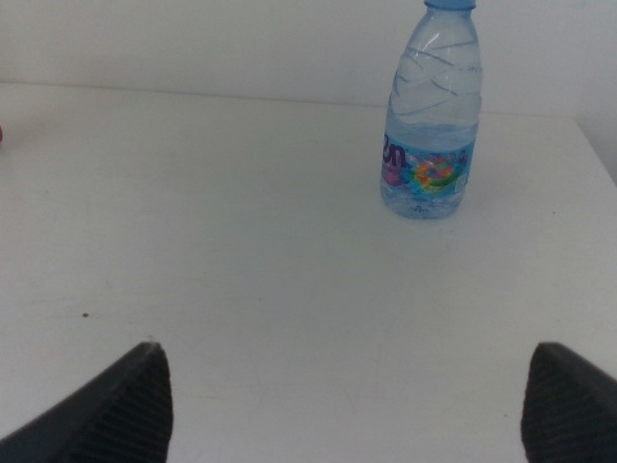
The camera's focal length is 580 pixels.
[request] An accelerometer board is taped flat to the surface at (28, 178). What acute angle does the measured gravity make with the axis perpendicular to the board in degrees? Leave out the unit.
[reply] 0
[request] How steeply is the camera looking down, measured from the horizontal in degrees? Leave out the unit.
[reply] 36
